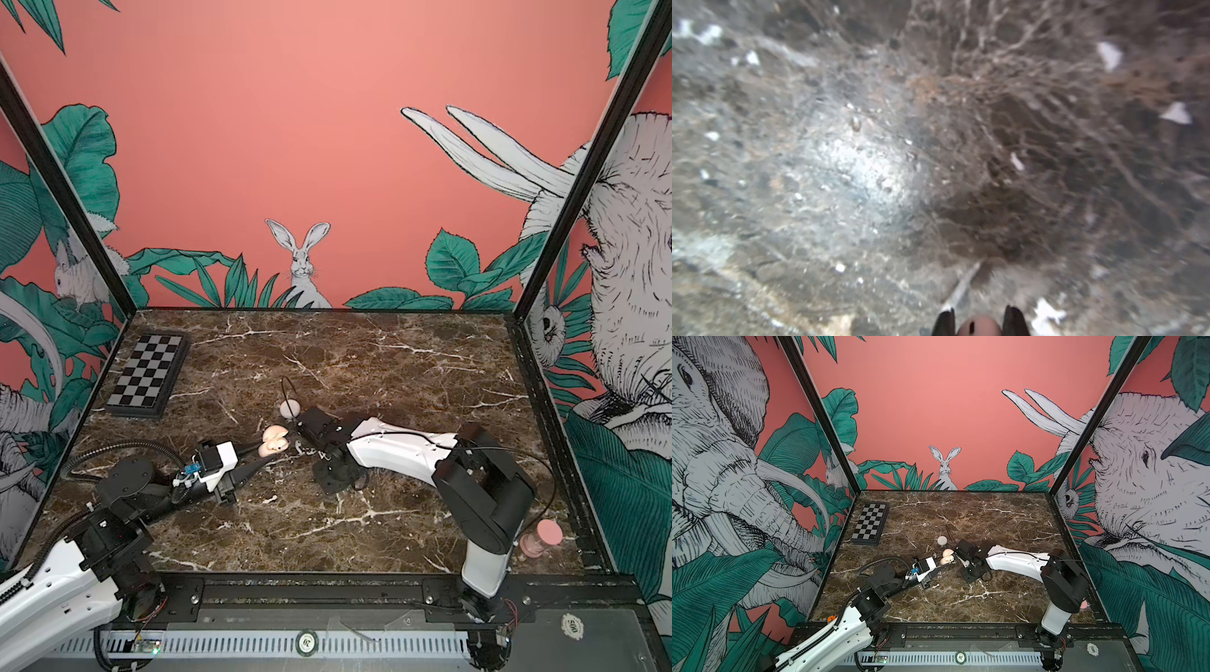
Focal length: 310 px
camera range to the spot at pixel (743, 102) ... 10.2cm
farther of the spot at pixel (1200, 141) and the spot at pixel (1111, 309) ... the spot at pixel (1111, 309)
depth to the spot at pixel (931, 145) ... 9.9cm
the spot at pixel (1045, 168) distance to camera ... 9.7cm
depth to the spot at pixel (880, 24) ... 8.8cm
